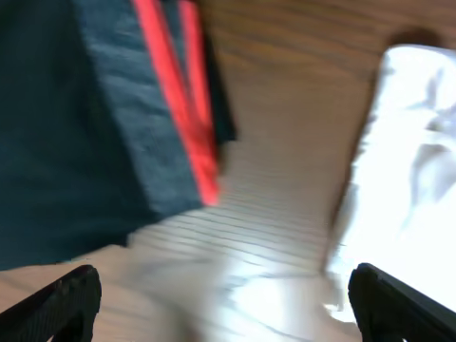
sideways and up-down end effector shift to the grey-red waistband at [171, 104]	left 1.4 inches and up 0.8 inches
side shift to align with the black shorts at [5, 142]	left 5.3 inches
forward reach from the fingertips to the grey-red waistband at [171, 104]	5.4 inches
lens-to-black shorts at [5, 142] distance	7.3 inches
